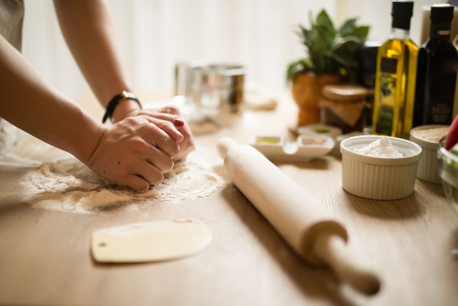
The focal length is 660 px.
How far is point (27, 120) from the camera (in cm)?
78.0
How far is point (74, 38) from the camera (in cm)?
98.0
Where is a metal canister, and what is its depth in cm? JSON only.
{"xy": [211, 85], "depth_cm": 110.3}
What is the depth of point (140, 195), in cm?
81.1
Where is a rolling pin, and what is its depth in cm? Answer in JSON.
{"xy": [295, 214], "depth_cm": 69.5}
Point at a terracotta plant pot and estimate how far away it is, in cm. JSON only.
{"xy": [310, 95], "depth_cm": 107.1}
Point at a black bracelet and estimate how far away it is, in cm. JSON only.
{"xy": [116, 102], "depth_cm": 95.3}
